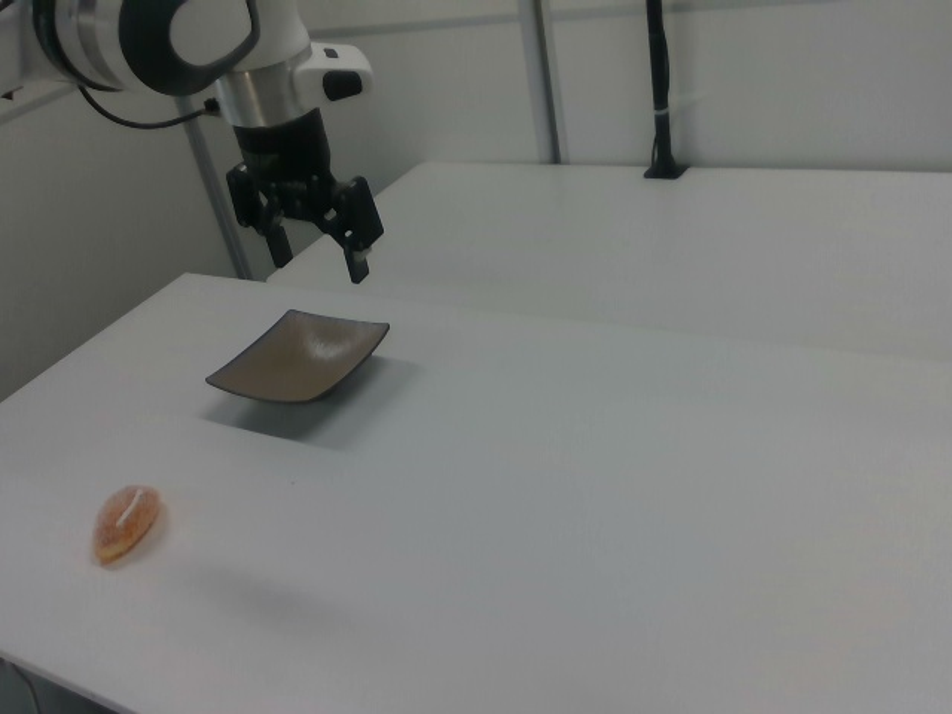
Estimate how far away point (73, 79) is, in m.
0.68
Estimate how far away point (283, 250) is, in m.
0.89
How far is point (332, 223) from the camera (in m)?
0.81
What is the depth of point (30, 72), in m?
0.67
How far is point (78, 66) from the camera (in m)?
0.65
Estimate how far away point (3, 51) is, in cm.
64.3
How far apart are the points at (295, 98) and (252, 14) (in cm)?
8.4
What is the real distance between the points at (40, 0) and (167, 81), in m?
0.11
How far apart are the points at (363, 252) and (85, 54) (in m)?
0.29
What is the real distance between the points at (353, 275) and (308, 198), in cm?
8.3
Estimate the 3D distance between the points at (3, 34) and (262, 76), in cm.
18.1
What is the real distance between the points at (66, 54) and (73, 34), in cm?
2.3
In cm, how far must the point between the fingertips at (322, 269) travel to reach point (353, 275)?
4.9
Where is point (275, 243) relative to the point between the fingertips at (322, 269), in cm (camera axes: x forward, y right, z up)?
-0.2, -4.4, 2.6
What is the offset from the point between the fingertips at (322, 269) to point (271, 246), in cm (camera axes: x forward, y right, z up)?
-0.5, -4.8, 2.2
